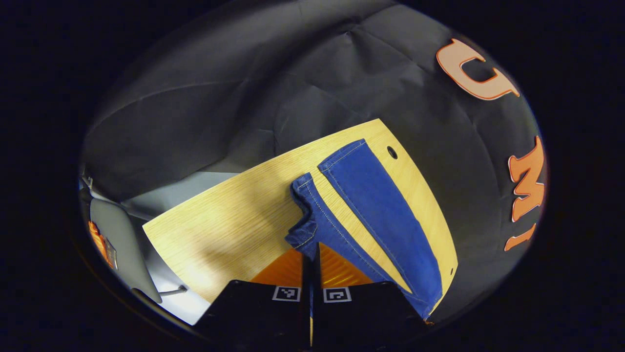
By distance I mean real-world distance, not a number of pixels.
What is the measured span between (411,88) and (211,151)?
989 mm

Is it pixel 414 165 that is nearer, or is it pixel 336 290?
pixel 336 290

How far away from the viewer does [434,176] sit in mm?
573

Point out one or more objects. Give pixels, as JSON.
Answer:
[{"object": "grey chair", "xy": [122, 239]}]

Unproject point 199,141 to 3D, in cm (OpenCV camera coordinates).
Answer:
(-49.2, -18.9, 53.4)

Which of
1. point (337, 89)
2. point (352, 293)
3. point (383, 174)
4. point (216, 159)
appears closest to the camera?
point (352, 293)

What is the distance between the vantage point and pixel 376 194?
0.335 metres

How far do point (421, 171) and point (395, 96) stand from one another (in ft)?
1.356

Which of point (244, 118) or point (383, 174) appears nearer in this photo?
point (383, 174)

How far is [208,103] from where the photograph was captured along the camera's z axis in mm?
374

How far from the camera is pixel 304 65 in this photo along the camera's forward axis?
0.455 m

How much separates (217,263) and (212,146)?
71.4 cm

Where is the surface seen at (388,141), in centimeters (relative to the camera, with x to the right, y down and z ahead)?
(30.3, -17.0, 55.3)

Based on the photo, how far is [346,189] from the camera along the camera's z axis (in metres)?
0.291

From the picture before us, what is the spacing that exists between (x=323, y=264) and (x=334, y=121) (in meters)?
0.716

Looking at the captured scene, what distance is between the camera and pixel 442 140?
1.487 feet

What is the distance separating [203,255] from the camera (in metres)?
0.126

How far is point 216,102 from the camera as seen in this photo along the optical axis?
39.4cm
